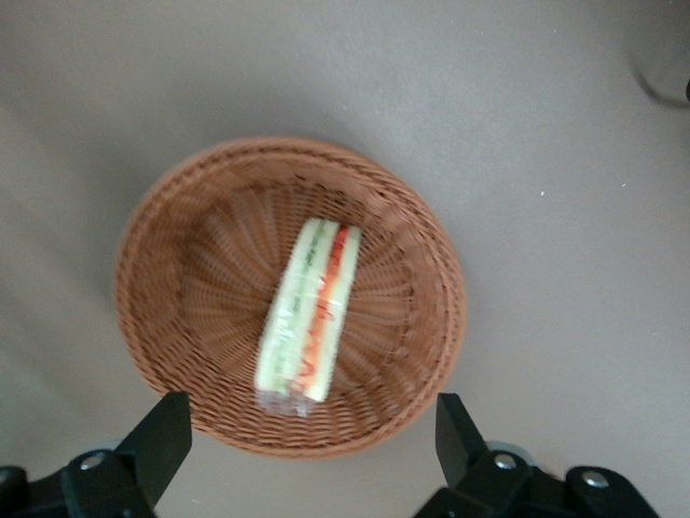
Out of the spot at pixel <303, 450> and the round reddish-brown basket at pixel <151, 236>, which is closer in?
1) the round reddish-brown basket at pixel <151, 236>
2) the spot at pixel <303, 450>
1) the round reddish-brown basket at pixel <151, 236>
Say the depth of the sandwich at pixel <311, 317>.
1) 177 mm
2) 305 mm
2) 305 mm
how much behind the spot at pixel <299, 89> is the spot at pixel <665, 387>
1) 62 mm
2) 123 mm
1) 62 mm
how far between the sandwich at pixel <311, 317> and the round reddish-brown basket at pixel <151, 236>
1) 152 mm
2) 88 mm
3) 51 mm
1) 152 mm
